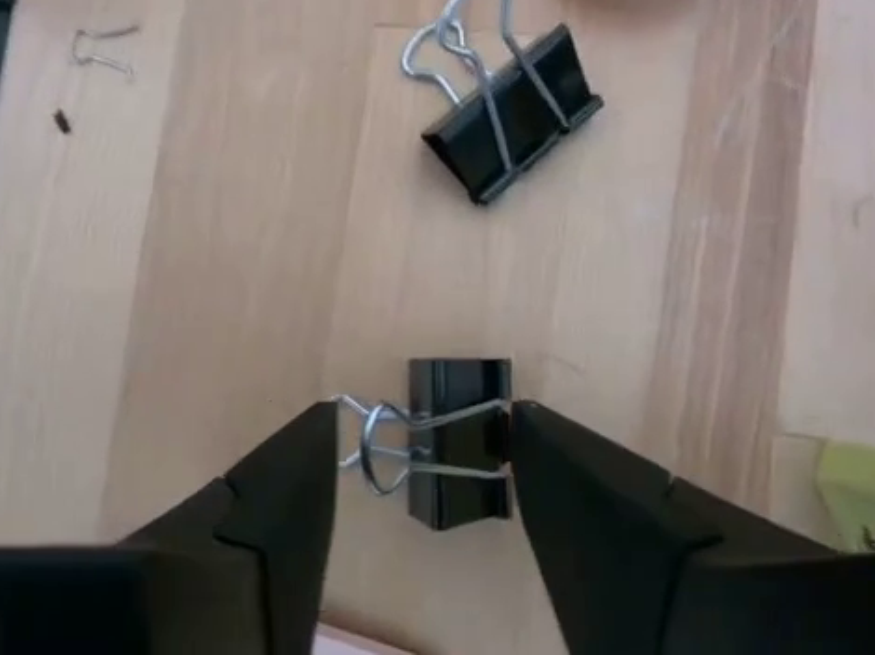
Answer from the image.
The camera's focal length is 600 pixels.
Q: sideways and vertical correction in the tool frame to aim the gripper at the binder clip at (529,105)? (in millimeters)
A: Aligning the claw with the binder clip at (529,105) in the end effector's frame takes 23 millimeters to the right and 54 millimeters up.
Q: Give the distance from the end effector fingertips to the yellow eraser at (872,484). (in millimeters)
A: Distance from the claw tips to the yellow eraser at (872,484) is estimated at 82 millimeters.
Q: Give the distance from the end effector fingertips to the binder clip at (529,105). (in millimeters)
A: Distance from the claw tips to the binder clip at (529,105) is estimated at 68 millimeters.
